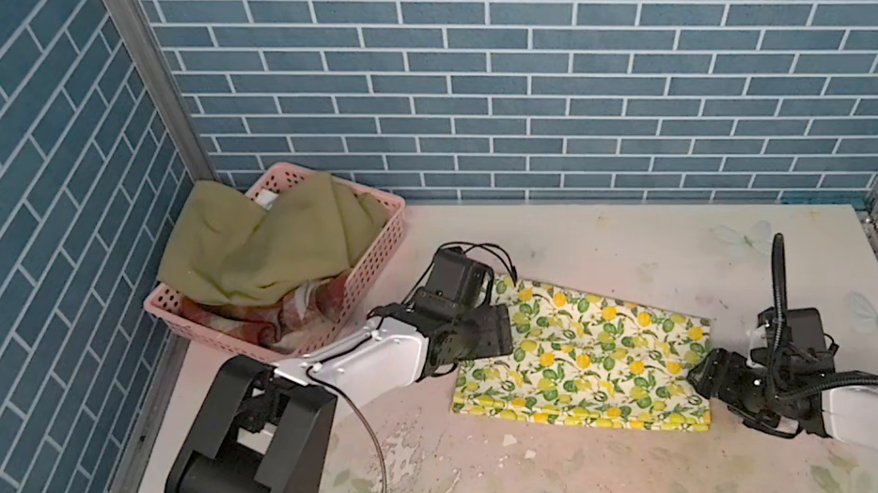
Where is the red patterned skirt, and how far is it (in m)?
(314, 305), 0.941 m
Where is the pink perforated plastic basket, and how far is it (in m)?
(160, 303), 1.020 m
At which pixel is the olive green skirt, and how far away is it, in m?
(221, 245), 1.088 m
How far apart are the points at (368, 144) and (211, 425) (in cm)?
74.5
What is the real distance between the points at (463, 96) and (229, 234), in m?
0.44
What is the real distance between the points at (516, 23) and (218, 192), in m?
0.55
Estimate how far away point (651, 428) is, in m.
0.96
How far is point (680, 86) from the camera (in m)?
1.09
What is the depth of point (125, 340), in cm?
98.9
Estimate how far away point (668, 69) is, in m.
1.07
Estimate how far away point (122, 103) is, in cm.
99.2
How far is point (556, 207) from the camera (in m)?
1.25
